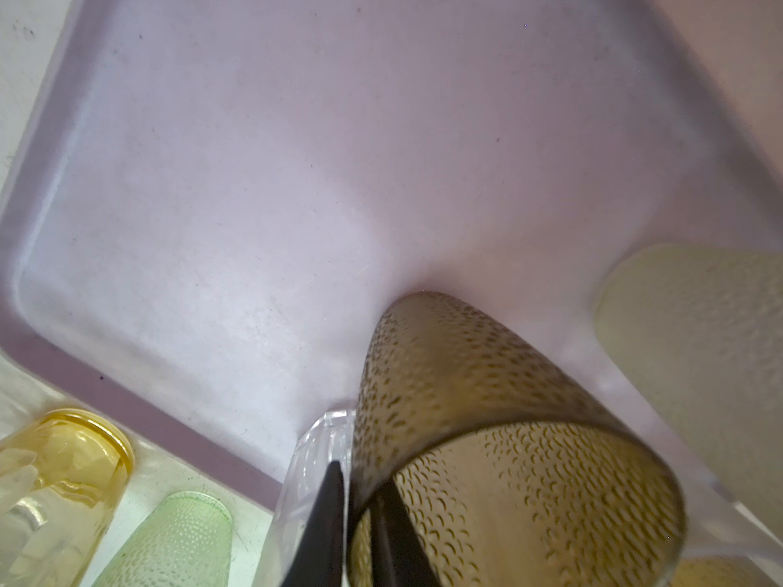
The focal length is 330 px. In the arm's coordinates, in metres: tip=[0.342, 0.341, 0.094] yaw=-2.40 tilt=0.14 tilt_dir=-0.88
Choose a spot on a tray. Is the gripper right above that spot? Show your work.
Tray: pixel (280, 160)
Spot straight below the gripper: (357, 479)
Error right in the image ≈ -0.032 m
Error up in the image ≈ 0.082 m
Image right, in the arm's axes = (cos(yaw), sin(yaw)) = (cos(-2.40), sin(-2.40)) = (-0.737, -0.675)
Image up, in the arm's axes = (-sin(yaw), cos(yaw)) = (0.675, -0.737)
Move = error right × image right + error up × image up = -0.032 × (-0.737, -0.675) + 0.082 × (0.675, -0.737) = (0.079, -0.039) m
Target = tip + move = (0.342, 0.341) + (0.079, -0.039) = (0.421, 0.302) m
Length of the move = √(0.079² + (-0.039)²) = 0.088 m
Lined up (within 0.02 m)? 0.088 ≥ 0.02, so no
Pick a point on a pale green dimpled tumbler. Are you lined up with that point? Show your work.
Pale green dimpled tumbler: pixel (177, 551)
Spot straight below the gripper: (357, 479)
Error right in the image ≈ -0.093 m
Error up in the image ≈ -0.098 m
Image right, in the arm's axes = (cos(yaw), sin(yaw)) = (cos(-2.40), sin(-2.40)) = (-0.737, -0.675)
Image up, in the arm's axes = (-sin(yaw), cos(yaw)) = (0.675, -0.737)
Move = error right × image right + error up × image up = -0.093 × (-0.737, -0.675) + (-0.098) × (0.675, -0.737) = (0.002, 0.135) m
Target = tip + move = (0.342, 0.341) + (0.002, 0.135) = (0.344, 0.476) m
Length of the move = √(0.002² + 0.135²) = 0.135 m
Lined up (within 0.02 m)? 0.135 ≥ 0.02, so no
